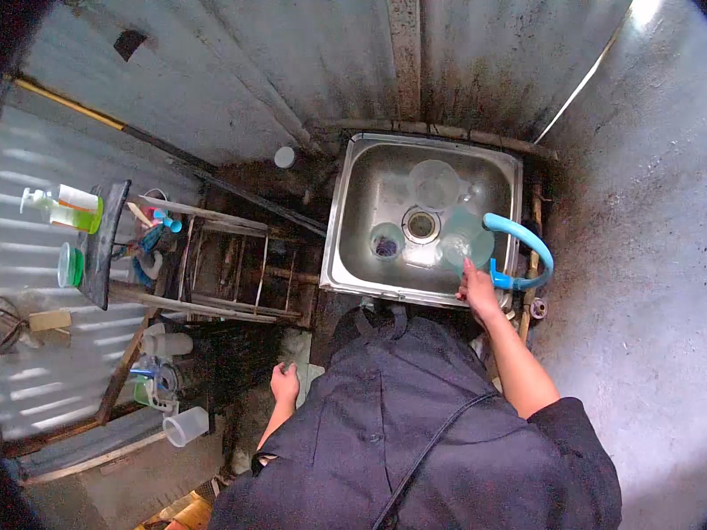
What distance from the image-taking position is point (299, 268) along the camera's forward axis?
1.318 metres

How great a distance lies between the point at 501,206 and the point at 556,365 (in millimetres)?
441

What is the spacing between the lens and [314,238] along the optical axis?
1300mm

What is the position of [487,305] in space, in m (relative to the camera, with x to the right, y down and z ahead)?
(0.243, 0.073, 0.449)

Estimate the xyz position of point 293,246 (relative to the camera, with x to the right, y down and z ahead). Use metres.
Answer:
(-0.287, -0.090, 1.279)

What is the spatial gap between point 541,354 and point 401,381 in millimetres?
473

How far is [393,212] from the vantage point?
761mm

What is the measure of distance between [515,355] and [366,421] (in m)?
0.296

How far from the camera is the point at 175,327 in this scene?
923 mm

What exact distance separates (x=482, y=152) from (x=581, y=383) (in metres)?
0.615

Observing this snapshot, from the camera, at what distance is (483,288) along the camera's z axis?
472 millimetres

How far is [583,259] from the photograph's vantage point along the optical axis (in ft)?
1.336

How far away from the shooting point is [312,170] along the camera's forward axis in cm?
112.6

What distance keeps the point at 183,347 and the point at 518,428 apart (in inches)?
44.03

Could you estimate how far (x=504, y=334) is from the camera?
16.04 inches

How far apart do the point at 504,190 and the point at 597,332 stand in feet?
1.522

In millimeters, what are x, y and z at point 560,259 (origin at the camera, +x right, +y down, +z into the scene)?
(488, -17, 509)

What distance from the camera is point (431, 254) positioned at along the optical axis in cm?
75.1
